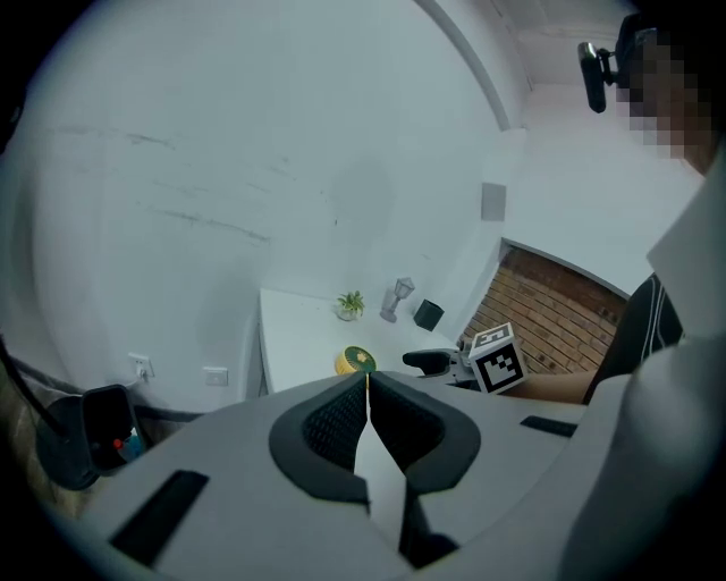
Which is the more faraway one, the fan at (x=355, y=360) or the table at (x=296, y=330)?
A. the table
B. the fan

A. the table

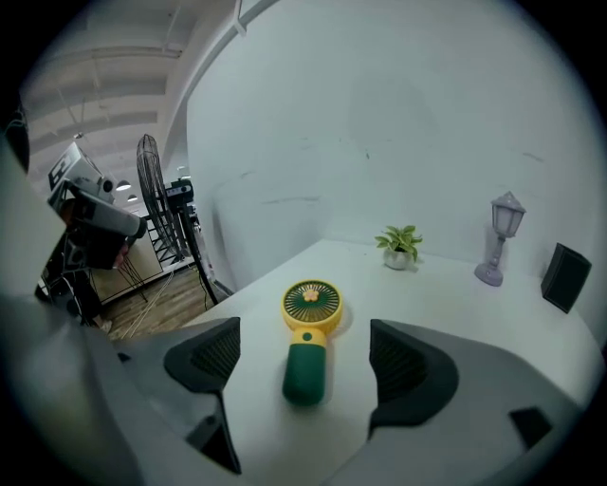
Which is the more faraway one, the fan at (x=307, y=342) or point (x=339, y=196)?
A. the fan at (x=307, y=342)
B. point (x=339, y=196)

B. point (x=339, y=196)

